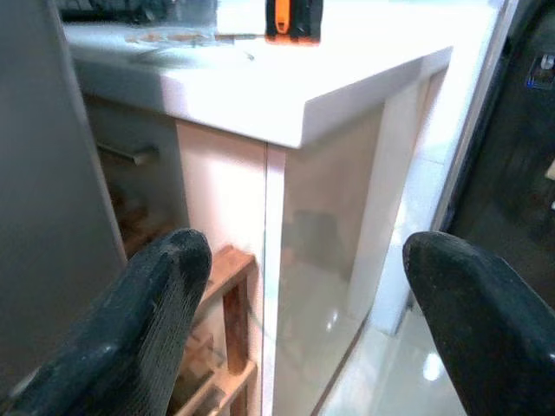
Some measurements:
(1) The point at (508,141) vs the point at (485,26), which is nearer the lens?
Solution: The point at (485,26).
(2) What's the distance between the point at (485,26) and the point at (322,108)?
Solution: 22.2in.
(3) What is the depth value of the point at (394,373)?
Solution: 38.4in.
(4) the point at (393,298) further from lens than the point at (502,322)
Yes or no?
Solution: Yes.
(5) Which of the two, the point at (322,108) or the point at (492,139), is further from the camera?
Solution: The point at (492,139).
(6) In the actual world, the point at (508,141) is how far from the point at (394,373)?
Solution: 26.6in.
